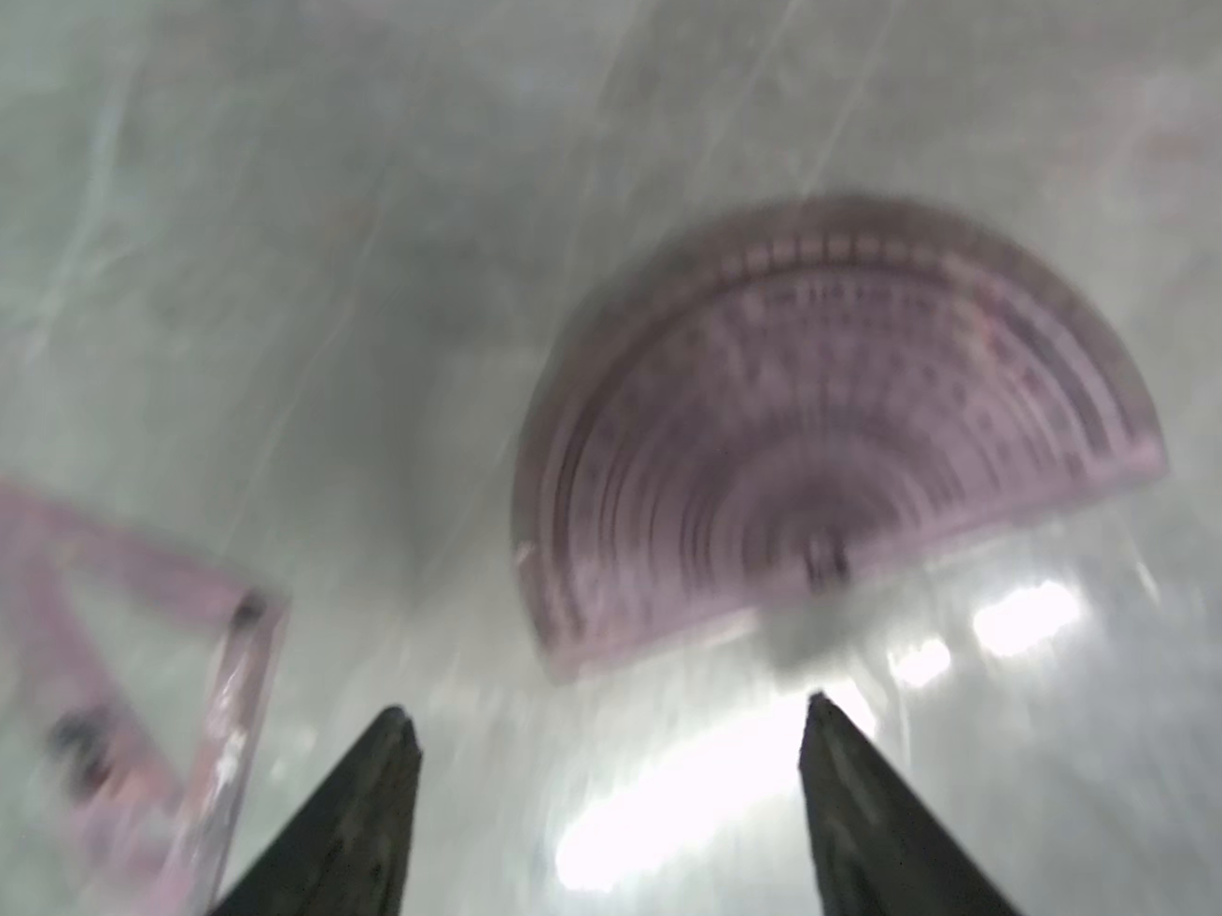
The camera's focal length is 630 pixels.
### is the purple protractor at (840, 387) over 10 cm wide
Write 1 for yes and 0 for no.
0

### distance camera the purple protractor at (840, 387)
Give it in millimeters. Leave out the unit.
101

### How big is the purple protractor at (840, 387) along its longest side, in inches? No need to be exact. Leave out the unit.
4

